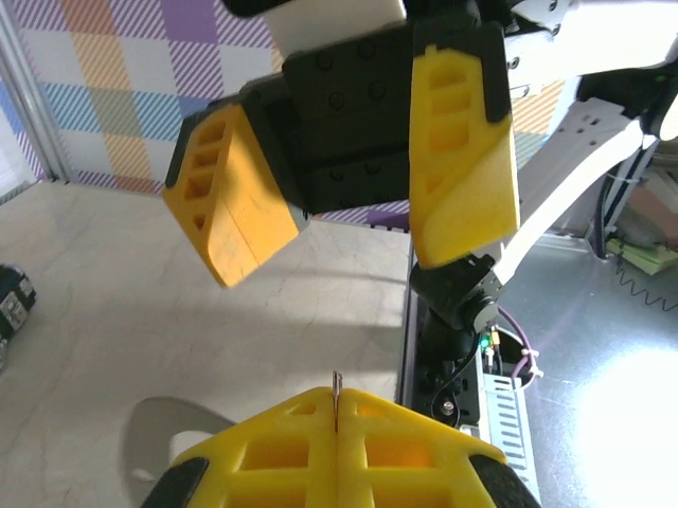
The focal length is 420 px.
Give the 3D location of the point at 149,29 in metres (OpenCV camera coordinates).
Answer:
(-0.295, -0.366, 0.664)

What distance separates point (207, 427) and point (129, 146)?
0.611 metres

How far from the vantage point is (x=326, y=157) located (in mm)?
174

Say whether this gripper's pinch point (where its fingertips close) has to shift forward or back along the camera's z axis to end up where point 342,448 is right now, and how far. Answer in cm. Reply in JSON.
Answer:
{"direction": "back", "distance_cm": 2.6}

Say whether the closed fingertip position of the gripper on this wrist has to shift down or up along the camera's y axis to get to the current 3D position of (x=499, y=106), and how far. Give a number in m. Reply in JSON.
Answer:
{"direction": "up", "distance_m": 0.072}

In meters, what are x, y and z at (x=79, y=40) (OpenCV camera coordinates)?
(-0.430, -0.365, 0.699)

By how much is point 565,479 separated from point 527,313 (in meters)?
0.220

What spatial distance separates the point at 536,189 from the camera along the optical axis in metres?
0.391

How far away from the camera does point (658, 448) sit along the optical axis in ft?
1.371

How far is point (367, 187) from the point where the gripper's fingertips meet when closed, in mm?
107

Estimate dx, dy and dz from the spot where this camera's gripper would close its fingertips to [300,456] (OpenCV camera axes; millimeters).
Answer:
(-6, -1, -22)

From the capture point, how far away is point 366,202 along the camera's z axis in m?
0.183

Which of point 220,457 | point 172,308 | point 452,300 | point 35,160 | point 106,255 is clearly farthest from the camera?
point 35,160

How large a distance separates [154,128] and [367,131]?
72.7 cm

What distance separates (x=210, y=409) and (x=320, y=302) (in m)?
0.198

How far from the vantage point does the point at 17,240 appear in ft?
2.124

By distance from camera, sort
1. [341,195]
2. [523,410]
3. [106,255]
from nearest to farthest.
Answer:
[341,195]
[523,410]
[106,255]

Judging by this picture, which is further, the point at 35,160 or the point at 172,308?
the point at 35,160

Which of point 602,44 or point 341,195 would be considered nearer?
point 341,195

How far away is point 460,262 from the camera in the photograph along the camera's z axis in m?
0.411

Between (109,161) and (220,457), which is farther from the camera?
(109,161)

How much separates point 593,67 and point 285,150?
0.265m

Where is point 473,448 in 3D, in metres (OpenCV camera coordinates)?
(0.022, 0.031, 0.066)

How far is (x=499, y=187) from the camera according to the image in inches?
4.00

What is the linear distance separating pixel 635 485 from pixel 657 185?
706 millimetres

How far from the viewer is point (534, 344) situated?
0.518 meters

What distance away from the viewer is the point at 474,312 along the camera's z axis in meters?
0.402
